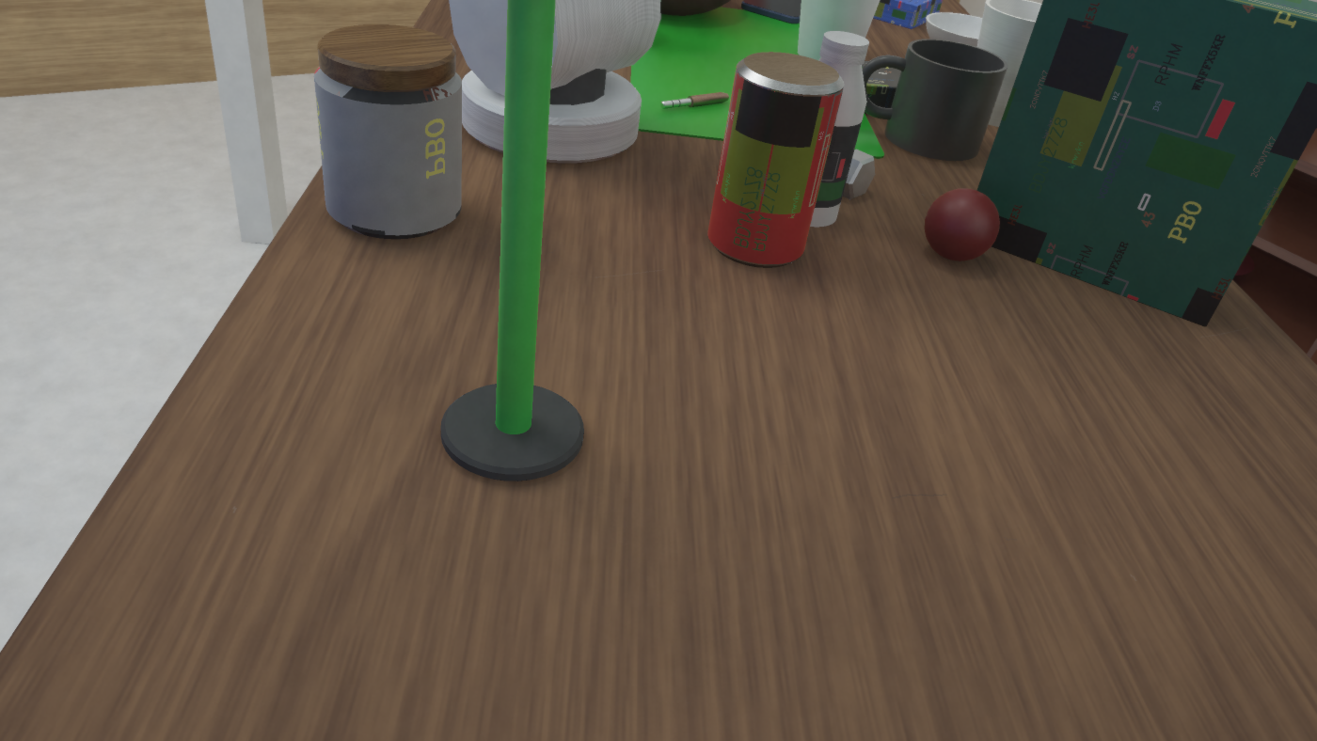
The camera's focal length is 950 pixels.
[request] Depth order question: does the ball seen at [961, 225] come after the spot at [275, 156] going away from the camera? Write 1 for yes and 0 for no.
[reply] 0
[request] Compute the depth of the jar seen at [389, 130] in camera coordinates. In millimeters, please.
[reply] 542
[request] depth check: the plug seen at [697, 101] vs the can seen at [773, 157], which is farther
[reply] plug
